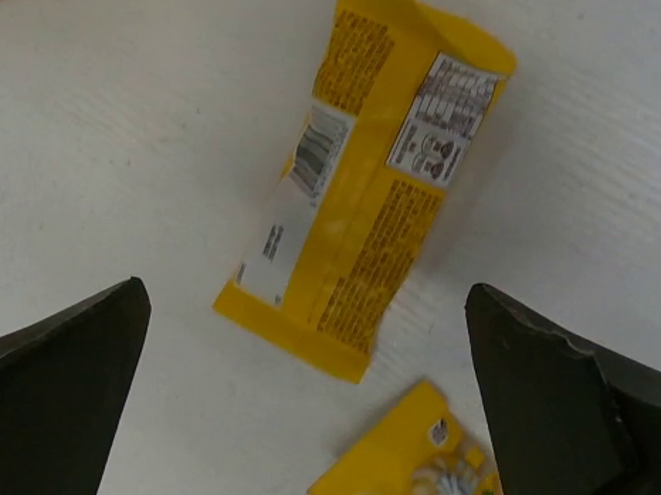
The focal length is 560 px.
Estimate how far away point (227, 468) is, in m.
0.26
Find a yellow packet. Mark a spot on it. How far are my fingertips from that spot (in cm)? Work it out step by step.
Where the fingertips would meet: at (306, 296), depth ≈ 14.9 cm
Yellow packet: at (409, 80), depth ≈ 18.0 cm
Forward = object depth − fingertip depth = 18.0 − 14.9 = 3.1 cm
Right of the fingertips ≈ 3.2 cm
Down from the fingertips ≈ -6.6 cm
Total distance = √(forward² + right² + down²) = √(3.1² + 3.2² + (-6.6)²) = 8.0 cm
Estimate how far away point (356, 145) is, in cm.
18.5
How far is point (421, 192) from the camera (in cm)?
18.7
